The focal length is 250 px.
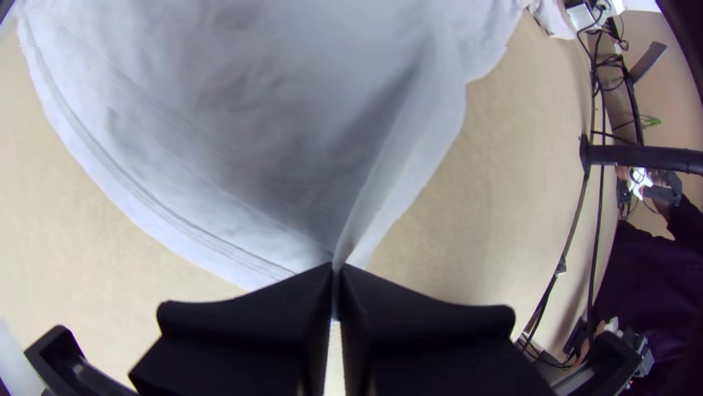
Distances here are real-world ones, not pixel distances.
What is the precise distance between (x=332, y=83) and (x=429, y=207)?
0.091 meters

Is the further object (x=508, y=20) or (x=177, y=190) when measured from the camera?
(x=508, y=20)

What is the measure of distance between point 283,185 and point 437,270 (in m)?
0.112

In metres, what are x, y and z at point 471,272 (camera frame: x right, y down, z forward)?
(0.100, 0.053, 0.163)

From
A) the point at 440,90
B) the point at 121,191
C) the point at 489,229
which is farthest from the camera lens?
the point at 489,229

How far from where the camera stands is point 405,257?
0.146 meters

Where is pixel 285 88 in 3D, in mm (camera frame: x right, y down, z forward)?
(-25, -58, 119)

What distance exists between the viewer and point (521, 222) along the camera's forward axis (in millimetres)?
175

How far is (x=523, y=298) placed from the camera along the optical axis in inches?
7.52

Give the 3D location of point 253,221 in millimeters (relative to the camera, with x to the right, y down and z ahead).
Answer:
(-41, 10, 122)

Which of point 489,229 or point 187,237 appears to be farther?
point 489,229

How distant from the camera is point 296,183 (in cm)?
12.6

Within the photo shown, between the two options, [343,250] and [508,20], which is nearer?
[343,250]

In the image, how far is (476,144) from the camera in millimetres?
154

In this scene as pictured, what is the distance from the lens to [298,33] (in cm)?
11.7

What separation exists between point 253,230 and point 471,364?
11.1 cm

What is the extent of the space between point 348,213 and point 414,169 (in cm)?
4.8

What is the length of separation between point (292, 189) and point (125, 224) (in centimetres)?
9.7

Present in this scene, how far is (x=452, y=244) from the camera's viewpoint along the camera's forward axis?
155 millimetres

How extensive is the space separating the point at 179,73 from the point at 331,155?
9.5cm

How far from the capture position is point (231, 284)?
121mm

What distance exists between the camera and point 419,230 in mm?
147

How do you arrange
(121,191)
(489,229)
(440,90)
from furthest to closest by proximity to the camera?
(489,229) > (440,90) > (121,191)
